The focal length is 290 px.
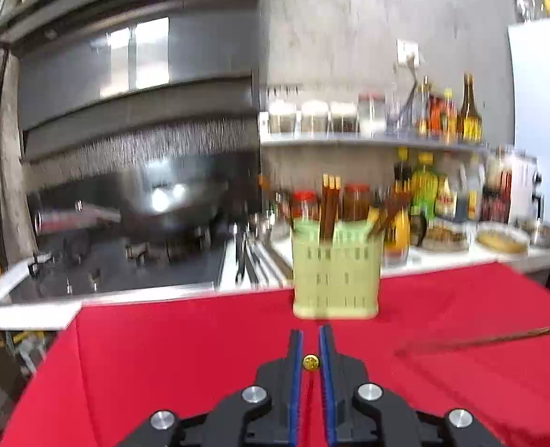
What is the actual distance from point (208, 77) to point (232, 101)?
109 millimetres

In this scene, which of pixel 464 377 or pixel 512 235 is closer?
pixel 464 377

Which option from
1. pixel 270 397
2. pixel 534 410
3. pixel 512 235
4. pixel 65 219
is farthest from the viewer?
pixel 512 235

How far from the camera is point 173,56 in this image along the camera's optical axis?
74.9 centimetres

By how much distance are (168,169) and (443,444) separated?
96.1 cm

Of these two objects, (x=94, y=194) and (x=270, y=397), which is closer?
(x=270, y=397)

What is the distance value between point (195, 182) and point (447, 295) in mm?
778

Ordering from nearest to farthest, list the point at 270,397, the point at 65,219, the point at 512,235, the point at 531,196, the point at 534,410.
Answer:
the point at 270,397 → the point at 534,410 → the point at 65,219 → the point at 512,235 → the point at 531,196

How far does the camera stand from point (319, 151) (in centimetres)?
92.8

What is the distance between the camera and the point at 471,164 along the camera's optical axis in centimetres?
89.0

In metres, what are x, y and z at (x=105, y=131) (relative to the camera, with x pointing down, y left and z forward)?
(-0.317, 0.553, 0.804)

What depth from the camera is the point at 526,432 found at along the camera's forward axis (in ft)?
0.54

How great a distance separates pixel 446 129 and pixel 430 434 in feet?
3.32

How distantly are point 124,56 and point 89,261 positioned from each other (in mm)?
636

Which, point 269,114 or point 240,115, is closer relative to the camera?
point 269,114

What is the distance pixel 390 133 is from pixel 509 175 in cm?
44.3

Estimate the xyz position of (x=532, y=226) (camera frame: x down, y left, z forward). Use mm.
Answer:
(-28, -857, 703)

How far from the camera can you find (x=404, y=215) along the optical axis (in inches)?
22.95

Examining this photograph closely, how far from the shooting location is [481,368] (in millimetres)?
280

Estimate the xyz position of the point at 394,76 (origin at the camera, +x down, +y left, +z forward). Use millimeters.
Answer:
(-532, -393, 869)

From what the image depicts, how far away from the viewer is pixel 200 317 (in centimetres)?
46.3

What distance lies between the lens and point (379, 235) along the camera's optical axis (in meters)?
0.40

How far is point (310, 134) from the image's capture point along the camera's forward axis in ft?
2.65
